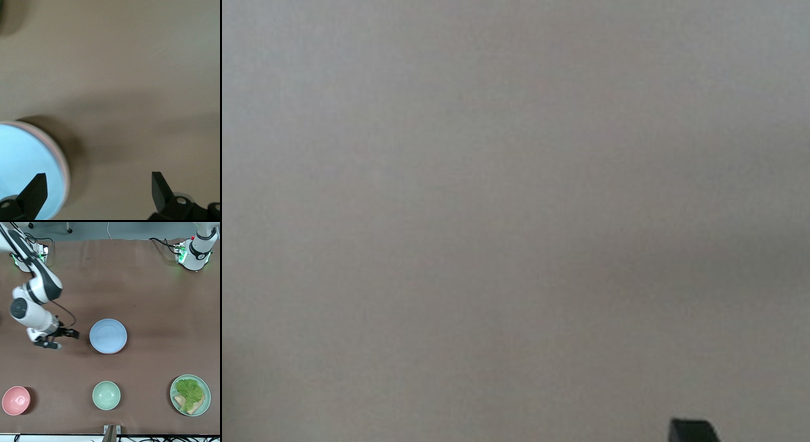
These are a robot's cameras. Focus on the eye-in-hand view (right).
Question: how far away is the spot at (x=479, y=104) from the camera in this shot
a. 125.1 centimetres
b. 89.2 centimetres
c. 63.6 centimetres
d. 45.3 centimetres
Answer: c

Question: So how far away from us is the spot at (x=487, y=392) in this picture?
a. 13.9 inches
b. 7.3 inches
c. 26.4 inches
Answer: c

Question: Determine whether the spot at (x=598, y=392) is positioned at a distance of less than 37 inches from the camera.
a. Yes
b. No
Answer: a

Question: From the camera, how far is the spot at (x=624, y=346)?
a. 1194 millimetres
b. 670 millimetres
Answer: b

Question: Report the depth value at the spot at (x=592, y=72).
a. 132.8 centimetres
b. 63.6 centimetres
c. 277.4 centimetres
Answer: b

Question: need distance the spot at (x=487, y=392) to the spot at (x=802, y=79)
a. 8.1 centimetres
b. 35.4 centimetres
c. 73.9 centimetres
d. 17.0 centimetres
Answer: b

